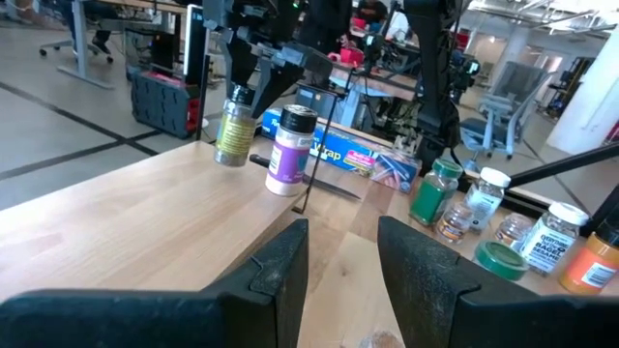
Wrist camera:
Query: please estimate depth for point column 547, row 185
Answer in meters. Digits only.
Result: 3.07
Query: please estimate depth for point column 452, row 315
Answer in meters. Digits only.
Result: 0.06
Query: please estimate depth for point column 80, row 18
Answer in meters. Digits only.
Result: 2.64
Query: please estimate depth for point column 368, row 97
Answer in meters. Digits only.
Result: 2.17
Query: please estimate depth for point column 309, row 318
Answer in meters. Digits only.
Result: 0.30
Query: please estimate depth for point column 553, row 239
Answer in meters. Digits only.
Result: 0.44
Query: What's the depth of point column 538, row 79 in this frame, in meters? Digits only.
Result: 2.75
